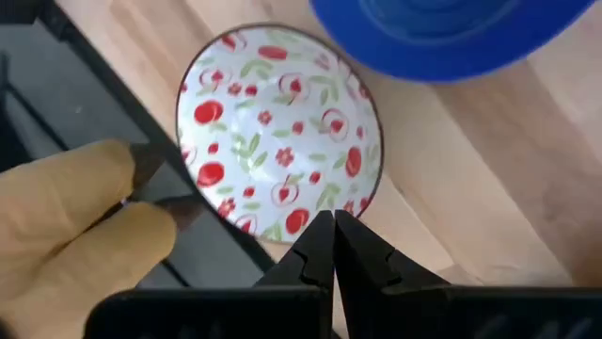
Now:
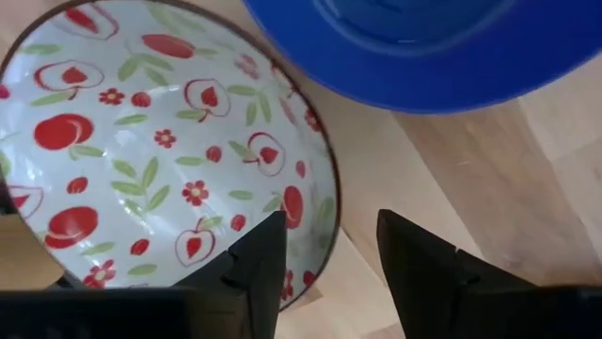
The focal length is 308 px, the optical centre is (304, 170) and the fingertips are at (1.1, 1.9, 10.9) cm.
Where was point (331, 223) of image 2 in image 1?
[378, 162]
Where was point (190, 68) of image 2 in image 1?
[283, 66]
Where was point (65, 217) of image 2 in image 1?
[207, 168]
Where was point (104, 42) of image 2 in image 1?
[237, 54]
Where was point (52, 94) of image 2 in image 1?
[205, 88]
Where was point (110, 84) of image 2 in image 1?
[234, 80]
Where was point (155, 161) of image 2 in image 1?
[258, 134]
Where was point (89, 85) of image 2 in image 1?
[224, 81]
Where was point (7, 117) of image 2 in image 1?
[184, 103]
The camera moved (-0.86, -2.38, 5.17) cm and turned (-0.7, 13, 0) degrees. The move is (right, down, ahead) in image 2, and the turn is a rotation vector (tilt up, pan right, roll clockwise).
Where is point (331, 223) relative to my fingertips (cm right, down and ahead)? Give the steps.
In image 1: (378, 162)
Lens distortion: small
Without the rotation = (378, 162) rotated by (0.7, -13, 0) degrees = (307, 158)
Parallax in y = 158 - 223 = -65 px
Pixels from centre = 158 - 170 = -12 px
Depth = (focal length * move down - pixels from centre * move ahead) / parallax = (308 * (-2.38) - (-12) * 5.17) / (-65) = (-733.04 - (-62.04)) / (-65) = -671 / (-65) = 10.3 cm
Right of the camera = (x - centre x) * depth / focal length = (331 - 304) * 10.3 / 308 = 0.9 cm
Down from the camera = (y - centre y) * depth / focal length = (223 - 170) * 10.3 / 308 = 1.8 cm
Offset = (right, down, depth) - fingertips = (0.9, 1.8, 10.3) - (1.1, 1.9, 10.9) = (-0.2, -0.1, -0.6) cm
Between the fingers? yes
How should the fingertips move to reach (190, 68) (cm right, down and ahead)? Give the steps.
In image 1: (283, 66)
Lens distortion: small
Without the rotation = (283, 66) rotated by (0.7, -13, 0) degrees = (210, 57)
Parallax in x = 210 - 190 = 20 px
Pixels from centre = 210 - 304 = -94 px
Depth = (focal length * move right - pixels from centre * move ahead) / parallax = (308 * (-0.86) - (-94) * 5.17) / 20 = (-264.88 - (-485.98)) / 20 = 221.1 / 20 = 11.1 cm
Right of the camera = (x - centre x) * depth / focal length = (190 - 304) * 11.1 / 308 = -4.1 cm
Down from the camera = (y - centre y) * depth / focal length = (68 - 170) * 11.1 / 308 = -3.7 cm
Offset = (right, down, depth) - fingertips = (-4.1, -3.7, 11.1) - (1.1, 1.9, 10.9) = (-5.2, -5.6, 0.2) cm
Between the fingers? no
